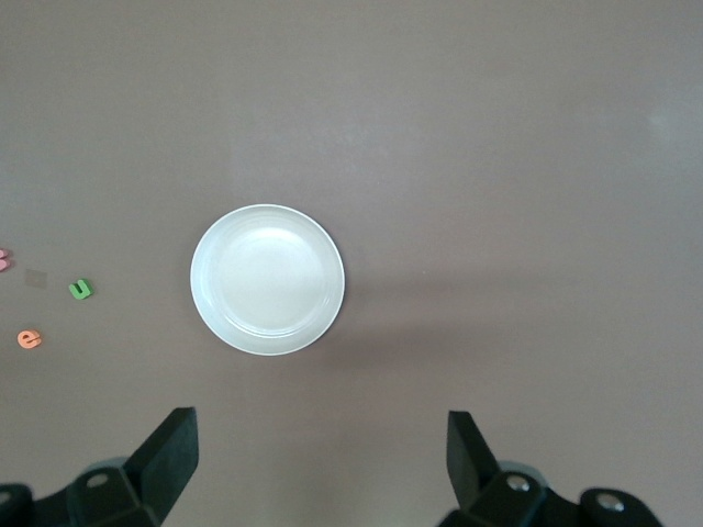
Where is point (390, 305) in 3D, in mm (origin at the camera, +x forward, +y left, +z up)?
(574, -49, -55)

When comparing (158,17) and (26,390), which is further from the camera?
(26,390)

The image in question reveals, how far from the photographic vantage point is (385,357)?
1.915 feet

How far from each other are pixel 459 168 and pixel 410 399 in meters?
0.32

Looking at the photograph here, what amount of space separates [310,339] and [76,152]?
39.3cm

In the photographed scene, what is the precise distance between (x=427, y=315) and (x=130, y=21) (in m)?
0.54

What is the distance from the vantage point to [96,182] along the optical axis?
55.7cm

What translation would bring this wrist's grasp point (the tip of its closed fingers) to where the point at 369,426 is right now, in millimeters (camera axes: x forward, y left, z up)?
(433, -32, -167)

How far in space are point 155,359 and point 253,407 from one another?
0.15 meters

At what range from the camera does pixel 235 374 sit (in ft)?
1.94

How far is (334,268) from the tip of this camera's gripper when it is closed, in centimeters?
39.3

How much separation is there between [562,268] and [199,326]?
1.633 ft

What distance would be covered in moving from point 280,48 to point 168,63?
144 millimetres

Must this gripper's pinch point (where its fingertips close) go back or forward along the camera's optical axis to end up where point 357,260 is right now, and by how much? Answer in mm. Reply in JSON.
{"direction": "forward", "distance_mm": 403}

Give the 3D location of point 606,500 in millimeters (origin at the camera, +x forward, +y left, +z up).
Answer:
(95, -57, -53)

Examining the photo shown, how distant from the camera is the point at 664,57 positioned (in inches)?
20.80

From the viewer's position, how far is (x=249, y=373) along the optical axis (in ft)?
1.93

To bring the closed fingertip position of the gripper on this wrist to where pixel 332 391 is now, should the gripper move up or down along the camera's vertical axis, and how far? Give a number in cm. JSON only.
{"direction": "down", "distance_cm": 11.6}

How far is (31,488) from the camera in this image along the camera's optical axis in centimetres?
61.4

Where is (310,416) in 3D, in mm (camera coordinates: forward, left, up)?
(596, 62, -213)

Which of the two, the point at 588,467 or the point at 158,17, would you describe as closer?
the point at 158,17

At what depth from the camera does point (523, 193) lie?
1.814 feet

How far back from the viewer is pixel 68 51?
0.54 m

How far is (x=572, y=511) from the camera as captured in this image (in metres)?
0.10
